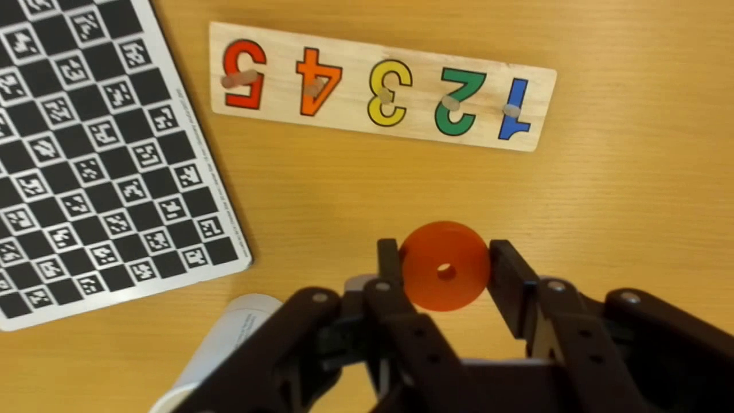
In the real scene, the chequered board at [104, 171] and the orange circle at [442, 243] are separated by 24.2 centimetres, point to point.
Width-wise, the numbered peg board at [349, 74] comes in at 5.3 centimetres.
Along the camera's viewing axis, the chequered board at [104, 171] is 28.1 centimetres out.
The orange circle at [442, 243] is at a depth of 15.8 centimetres.
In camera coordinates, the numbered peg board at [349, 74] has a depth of 26.1 centimetres.
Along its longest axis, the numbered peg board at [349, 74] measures 21.4 centimetres.
